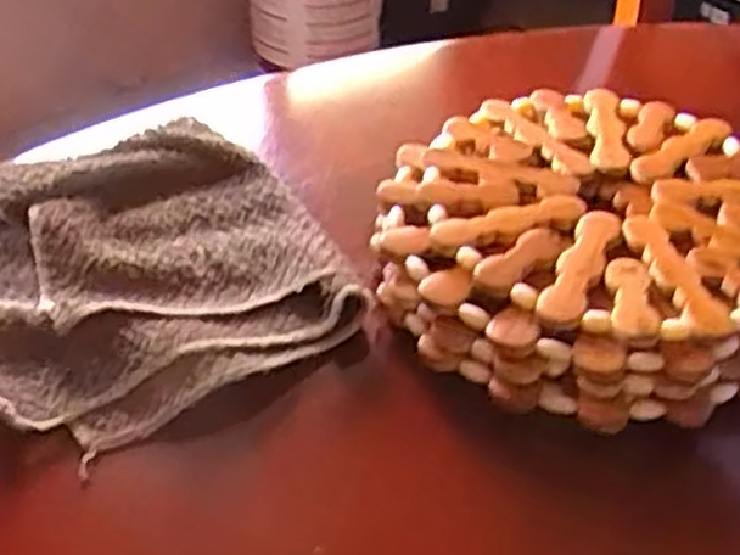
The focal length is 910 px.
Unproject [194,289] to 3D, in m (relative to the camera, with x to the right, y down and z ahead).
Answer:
(-0.069, 0.005, 0.358)

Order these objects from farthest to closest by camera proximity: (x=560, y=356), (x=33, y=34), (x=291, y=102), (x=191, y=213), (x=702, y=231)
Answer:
(x=33, y=34)
(x=291, y=102)
(x=191, y=213)
(x=702, y=231)
(x=560, y=356)

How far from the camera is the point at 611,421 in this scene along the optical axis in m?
0.315

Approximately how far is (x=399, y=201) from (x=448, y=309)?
0.061m

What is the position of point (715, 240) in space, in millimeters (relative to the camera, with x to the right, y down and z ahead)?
(134, -14, 352)

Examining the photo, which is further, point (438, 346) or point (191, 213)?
point (191, 213)

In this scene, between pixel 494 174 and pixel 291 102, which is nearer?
pixel 494 174

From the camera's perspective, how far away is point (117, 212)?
39.0cm

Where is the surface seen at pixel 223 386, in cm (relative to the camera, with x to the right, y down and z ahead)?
(-5.2, 3.8, 32.0)

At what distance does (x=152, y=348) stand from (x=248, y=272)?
0.059m

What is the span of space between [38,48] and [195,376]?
5.790 ft

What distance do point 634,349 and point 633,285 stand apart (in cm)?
3.0

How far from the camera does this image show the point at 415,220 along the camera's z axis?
14.61 inches

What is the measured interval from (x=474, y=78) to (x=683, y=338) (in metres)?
0.295

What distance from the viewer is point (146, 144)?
0.412 meters

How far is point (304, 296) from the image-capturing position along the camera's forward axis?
0.353m

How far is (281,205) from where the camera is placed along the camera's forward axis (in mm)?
398

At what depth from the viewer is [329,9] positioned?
1653 millimetres

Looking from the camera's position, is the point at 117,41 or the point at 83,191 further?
the point at 117,41

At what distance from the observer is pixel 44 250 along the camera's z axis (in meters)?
0.366

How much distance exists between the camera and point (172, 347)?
1.062 feet

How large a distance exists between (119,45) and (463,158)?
171.1cm

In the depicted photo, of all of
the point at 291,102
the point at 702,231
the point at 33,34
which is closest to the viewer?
the point at 702,231
